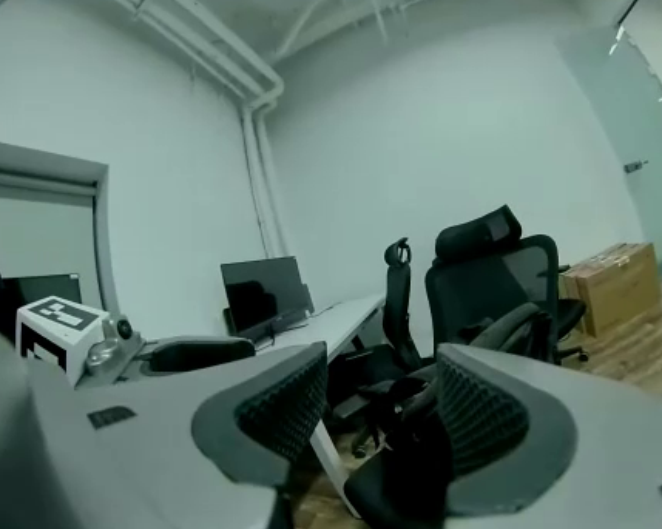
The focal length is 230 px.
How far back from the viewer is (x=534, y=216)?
1.343 meters

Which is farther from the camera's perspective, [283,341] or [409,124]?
[409,124]

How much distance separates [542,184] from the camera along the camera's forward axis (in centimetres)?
128.0

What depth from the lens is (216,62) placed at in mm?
1367

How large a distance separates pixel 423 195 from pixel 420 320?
100.3 cm

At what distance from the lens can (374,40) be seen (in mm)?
1680

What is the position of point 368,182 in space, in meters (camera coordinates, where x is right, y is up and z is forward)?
(0.295, 0.672, 1.823)

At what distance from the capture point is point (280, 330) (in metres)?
1.467

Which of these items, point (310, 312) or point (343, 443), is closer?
point (343, 443)

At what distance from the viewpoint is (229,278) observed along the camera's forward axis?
1189mm

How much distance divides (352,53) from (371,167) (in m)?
1.313

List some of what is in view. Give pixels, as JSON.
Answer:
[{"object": "chair", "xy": [409, 489]}]

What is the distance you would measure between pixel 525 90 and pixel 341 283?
7.650 feet

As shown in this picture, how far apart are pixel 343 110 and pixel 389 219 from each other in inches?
44.14

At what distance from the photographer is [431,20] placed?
4.669 ft

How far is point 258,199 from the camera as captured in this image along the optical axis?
1.881m

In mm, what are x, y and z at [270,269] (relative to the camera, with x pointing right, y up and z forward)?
(-368, -32, 1448)
